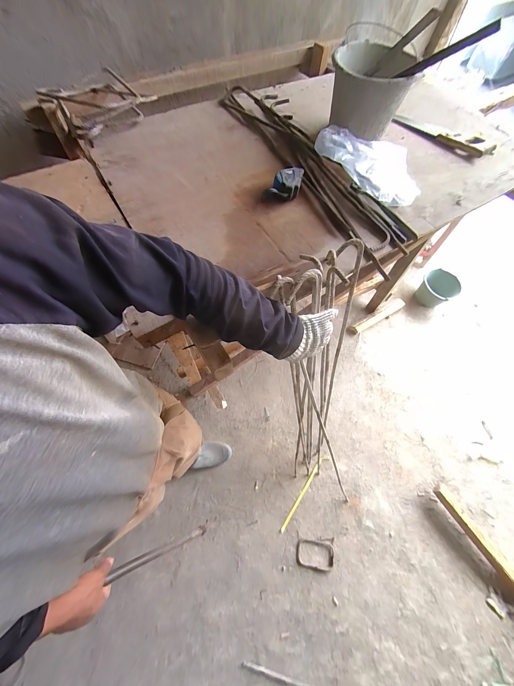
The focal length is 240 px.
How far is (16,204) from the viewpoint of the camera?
16.3cm

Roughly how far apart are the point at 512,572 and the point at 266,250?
159.9 cm

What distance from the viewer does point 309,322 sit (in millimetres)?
454

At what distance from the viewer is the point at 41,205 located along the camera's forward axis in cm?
17.4

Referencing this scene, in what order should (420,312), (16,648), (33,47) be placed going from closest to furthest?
(16,648)
(33,47)
(420,312)

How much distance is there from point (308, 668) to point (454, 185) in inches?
67.77

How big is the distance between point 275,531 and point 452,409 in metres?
1.155

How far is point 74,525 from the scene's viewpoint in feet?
0.776

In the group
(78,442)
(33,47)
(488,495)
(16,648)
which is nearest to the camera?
(78,442)

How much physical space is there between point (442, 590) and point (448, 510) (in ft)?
1.024

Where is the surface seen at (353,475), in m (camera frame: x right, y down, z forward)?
(0.480, 0.660, 1.206)

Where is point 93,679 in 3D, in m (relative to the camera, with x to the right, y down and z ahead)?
(-0.616, 1.267, 0.911)

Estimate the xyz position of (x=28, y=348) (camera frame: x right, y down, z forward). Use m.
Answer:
(-0.159, 0.004, 0.168)

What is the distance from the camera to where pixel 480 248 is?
1.578 m

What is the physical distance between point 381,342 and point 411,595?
1.181 meters

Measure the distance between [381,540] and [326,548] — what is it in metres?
0.254

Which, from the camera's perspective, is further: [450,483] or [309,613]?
[450,483]

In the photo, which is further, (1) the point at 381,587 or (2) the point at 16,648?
(1) the point at 381,587

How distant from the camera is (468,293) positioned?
1.636 metres

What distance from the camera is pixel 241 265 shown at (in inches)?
19.97

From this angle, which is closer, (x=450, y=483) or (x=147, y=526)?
(x=147, y=526)

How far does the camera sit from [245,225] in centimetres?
56.4

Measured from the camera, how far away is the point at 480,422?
133.1 centimetres
